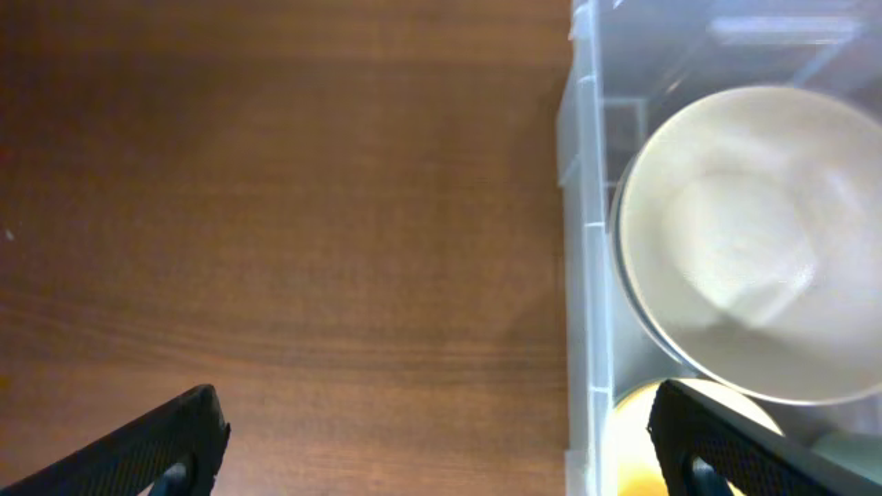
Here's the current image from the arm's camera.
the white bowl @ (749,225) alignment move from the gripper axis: 23.1 centimetres to the right and 5.9 centimetres down
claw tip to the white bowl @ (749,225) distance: 33.7 centimetres
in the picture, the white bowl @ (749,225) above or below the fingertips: above
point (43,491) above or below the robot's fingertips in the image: below
